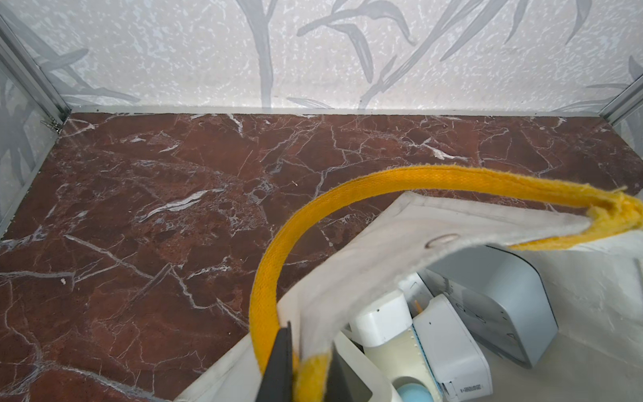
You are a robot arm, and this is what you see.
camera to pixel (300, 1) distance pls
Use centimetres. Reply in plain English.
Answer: In camera coordinates, pixel (300, 1) has a depth of 40.2 cm.
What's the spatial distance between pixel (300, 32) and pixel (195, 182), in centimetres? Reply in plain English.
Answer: The distance separating pixel (300, 32) and pixel (195, 182) is roughly 28.9 cm.
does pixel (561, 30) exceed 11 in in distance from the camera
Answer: Yes
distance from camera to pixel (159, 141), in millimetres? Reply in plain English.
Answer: Measured from the camera, pixel (159, 141) is 441 mm away.
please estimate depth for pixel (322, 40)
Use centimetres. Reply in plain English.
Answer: In this image, the depth of pixel (322, 40) is roughly 45.4 cm.
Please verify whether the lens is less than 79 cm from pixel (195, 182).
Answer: Yes
